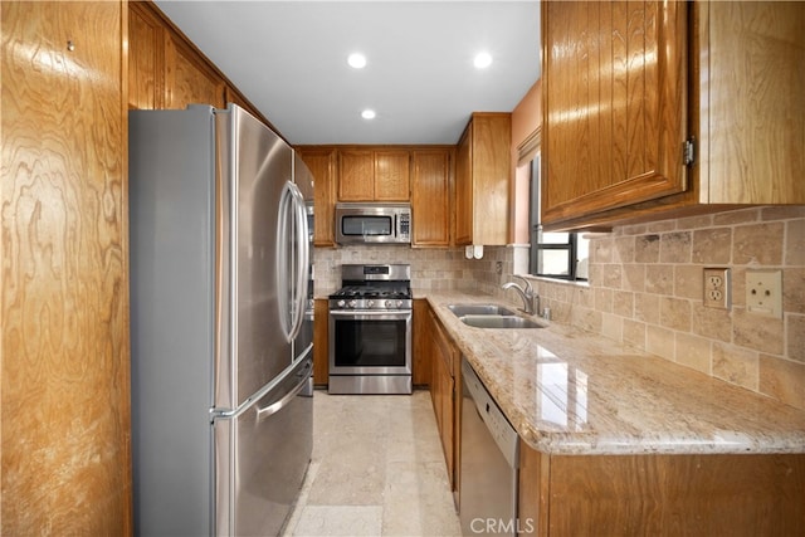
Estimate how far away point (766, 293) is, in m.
0.756
